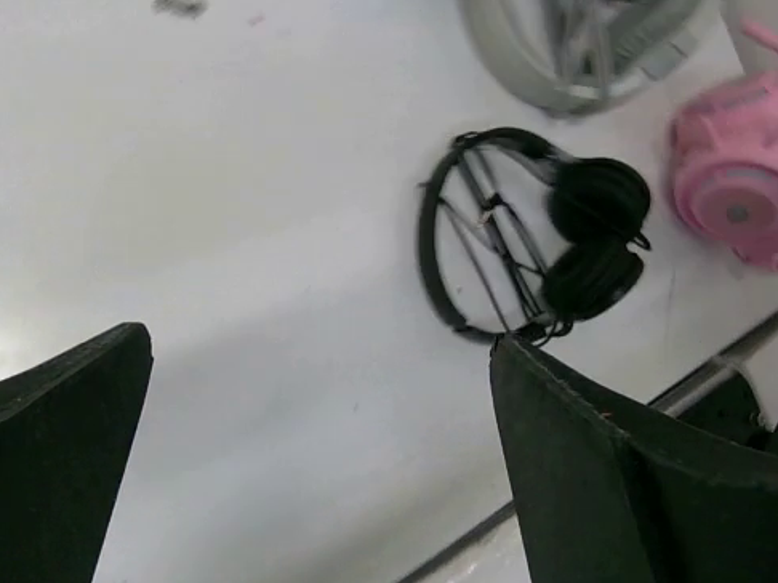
Measuring sideways from the headphones at (x=601, y=201), which edge of the frame, right or left, could a ruler reach only in the longest distance?
[A] left [B] right
Answer: A
Would a small pan to the right move the headphones at (x=601, y=201) closer to the edge of the picture?
[A] no [B] yes
Answer: A
